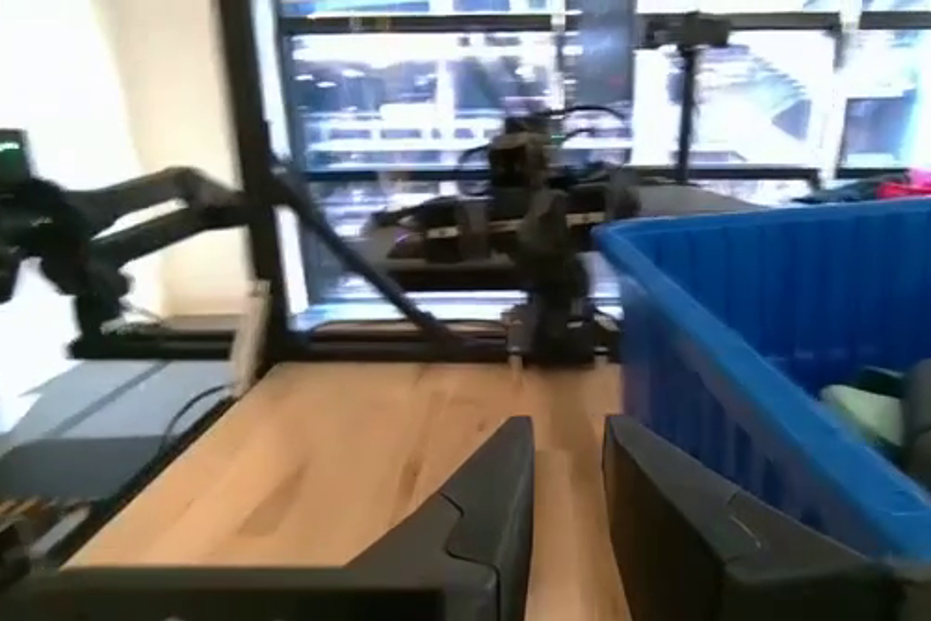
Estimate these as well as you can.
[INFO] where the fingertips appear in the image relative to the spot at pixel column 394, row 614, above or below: above
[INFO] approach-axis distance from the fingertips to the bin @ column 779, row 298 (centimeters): 27
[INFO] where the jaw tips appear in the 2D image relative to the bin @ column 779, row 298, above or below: below
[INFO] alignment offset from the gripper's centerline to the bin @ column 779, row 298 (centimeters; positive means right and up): 16, -6
